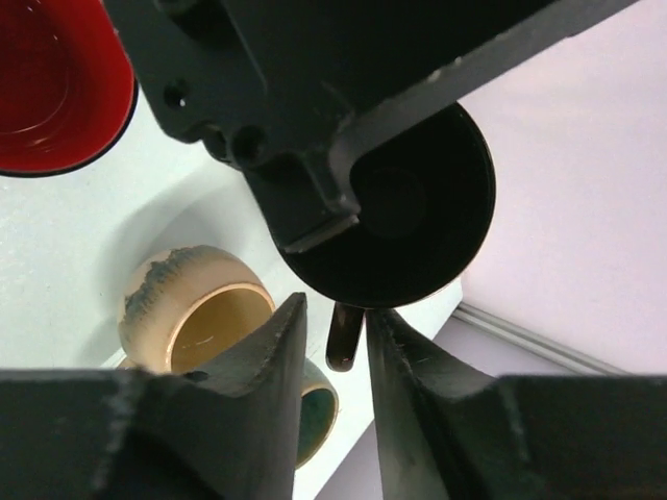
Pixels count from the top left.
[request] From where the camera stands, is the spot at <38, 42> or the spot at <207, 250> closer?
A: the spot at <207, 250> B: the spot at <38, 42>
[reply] B
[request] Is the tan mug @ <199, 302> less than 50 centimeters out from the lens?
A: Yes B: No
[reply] A
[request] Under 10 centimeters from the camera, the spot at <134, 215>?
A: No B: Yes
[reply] A
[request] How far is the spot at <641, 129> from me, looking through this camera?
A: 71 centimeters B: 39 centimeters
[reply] B
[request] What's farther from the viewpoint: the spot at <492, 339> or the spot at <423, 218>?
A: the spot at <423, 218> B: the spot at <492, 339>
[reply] B
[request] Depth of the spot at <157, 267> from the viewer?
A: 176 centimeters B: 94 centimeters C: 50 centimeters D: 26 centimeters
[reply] D
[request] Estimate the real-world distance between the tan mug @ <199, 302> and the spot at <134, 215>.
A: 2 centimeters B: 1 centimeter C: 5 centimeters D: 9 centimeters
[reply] D
